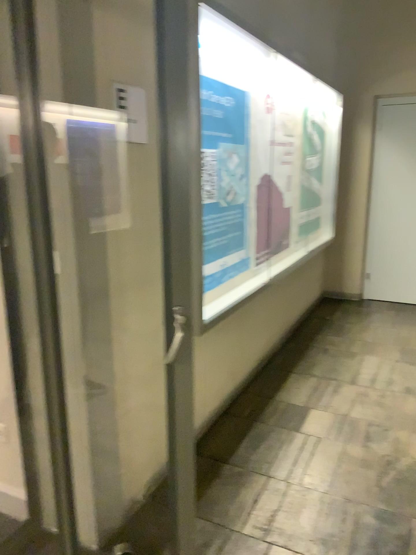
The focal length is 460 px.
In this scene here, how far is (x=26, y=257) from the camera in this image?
4.32ft

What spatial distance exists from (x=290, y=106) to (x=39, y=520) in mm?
2923

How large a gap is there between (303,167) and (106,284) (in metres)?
2.58

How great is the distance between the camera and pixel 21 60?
120 centimetres

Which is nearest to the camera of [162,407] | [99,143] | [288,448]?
[99,143]

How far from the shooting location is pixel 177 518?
162 centimetres

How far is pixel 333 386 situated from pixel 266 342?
1.87ft

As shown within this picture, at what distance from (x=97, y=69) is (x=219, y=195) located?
1.20m

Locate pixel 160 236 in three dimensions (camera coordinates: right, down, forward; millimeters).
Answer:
(-141, -106, 1393)

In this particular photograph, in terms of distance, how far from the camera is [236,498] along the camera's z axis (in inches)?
84.2

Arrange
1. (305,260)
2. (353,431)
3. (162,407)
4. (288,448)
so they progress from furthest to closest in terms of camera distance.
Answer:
(305,260) → (353,431) → (288,448) → (162,407)

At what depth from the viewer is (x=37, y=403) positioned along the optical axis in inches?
54.6

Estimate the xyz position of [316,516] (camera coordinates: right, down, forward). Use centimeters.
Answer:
(48, 108, 205)

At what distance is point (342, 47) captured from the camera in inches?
195

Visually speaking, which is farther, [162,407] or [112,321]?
[162,407]

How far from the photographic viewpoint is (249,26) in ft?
8.93

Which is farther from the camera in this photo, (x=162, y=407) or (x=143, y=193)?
(x=162, y=407)

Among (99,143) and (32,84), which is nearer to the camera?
(32,84)

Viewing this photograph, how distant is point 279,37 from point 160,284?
7.79 ft

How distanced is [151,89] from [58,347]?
789mm

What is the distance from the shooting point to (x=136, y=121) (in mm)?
1304

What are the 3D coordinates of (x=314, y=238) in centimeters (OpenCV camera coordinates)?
(98, -30, 422)

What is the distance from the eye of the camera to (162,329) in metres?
1.54
